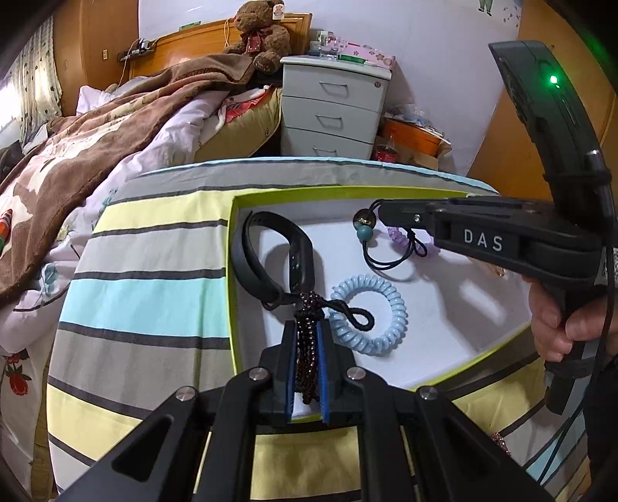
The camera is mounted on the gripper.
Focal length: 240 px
- Pixel [379, 344] — depth (cm)?
= 13.3
- Give the 3D distance separating pixel [397, 188] and pixel [316, 163]. (in cm)
= 10.9
- From pixel [189, 311], how far is pixel [204, 233] (cm)?
= 7.1
- Depth to pixel [316, 163], please. (in cm)
= 26.0
- Is pixel [189, 311] in excess of 20 centimeters from the lens?
= No.
- what depth is pixel [397, 188] at
(in cm)
= 19.3
